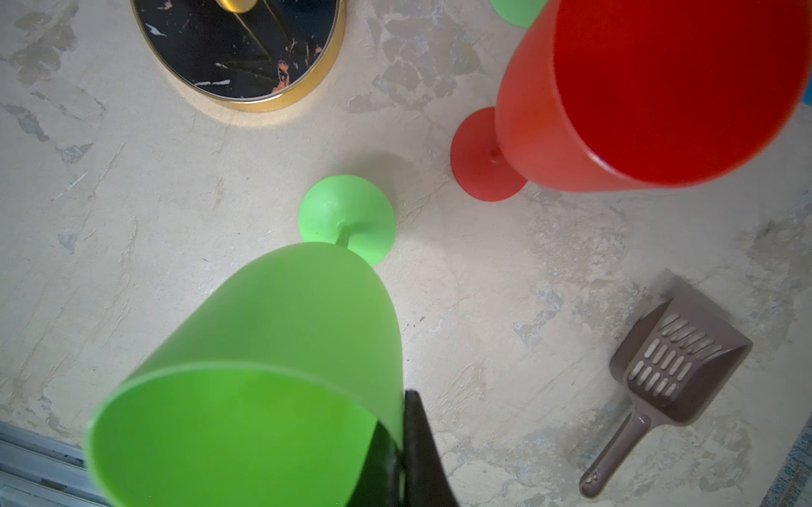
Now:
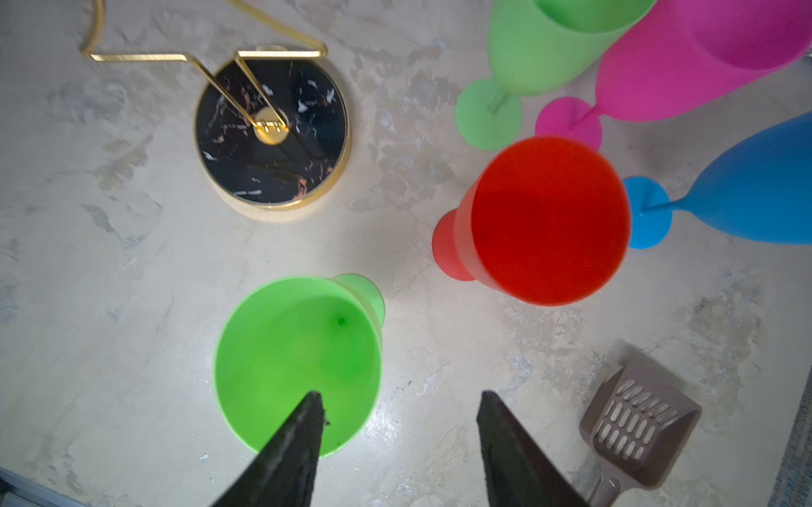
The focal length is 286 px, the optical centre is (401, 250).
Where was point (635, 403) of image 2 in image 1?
[673, 339]
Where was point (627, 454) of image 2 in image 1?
[657, 391]
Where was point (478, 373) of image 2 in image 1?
[501, 308]
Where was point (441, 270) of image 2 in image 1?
[461, 188]
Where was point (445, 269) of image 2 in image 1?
[465, 187]
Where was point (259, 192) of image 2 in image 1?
[227, 82]
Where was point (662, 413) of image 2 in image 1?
[704, 349]
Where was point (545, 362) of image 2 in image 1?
[578, 295]
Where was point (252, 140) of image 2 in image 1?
[211, 8]
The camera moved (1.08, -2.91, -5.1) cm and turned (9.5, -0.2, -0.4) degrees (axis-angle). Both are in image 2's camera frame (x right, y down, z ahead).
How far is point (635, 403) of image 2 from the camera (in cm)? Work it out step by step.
In image 1: (673, 339)
Lens distortion: small, but non-square pixels can throw off triangulation
Depth by eye ≈ 31.0 cm
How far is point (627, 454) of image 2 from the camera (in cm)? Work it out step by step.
In image 1: (657, 391)
Lens distortion: small, but non-square pixels can throw off triangulation
Depth by eye ≈ 30.8 cm
